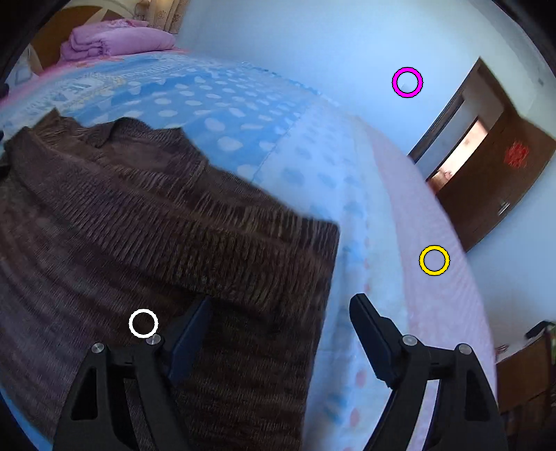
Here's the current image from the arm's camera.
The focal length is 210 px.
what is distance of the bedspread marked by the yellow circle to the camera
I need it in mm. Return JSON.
{"value_mm": 314}
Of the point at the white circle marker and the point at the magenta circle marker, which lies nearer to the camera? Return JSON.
{"value": "point at the white circle marker"}
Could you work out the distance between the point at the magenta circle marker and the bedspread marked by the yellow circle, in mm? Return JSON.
{"value_mm": 2007}
